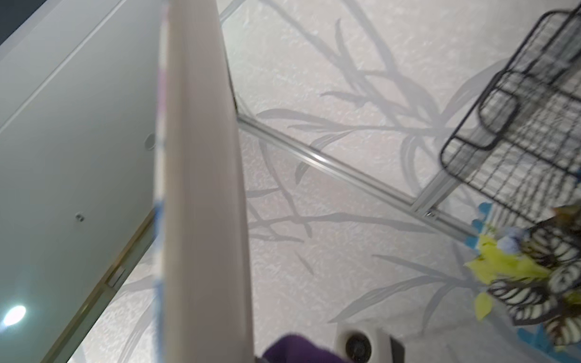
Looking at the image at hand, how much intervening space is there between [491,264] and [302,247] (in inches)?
15.25

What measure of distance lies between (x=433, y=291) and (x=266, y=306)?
0.383 m

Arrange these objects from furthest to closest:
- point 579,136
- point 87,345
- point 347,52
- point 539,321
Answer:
point 87,345
point 347,52
point 579,136
point 539,321

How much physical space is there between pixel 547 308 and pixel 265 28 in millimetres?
609

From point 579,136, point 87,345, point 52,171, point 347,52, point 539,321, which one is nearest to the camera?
point 539,321

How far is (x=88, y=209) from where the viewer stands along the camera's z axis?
6.330ft

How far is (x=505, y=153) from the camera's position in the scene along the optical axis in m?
0.611

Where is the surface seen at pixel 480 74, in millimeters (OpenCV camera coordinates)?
(270, -146, 531)

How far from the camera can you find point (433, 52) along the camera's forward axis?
1.769 ft

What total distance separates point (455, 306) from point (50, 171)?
1885 millimetres

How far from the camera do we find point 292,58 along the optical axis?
68.9 cm

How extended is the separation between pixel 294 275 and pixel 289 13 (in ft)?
1.806

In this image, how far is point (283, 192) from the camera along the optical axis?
903mm

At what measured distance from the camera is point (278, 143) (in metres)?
0.943

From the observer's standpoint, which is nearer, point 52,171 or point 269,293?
point 269,293

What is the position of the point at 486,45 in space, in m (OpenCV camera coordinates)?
(0.259, -0.172, 0.494)

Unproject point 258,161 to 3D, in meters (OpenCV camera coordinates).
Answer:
(-0.100, -0.056, 0.942)

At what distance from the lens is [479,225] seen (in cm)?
70.4

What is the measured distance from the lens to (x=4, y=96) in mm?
1223

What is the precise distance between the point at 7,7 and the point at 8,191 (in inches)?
33.05

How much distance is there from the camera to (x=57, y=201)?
1.679 metres

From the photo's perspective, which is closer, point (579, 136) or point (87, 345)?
point (579, 136)

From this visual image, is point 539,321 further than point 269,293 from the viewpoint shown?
No
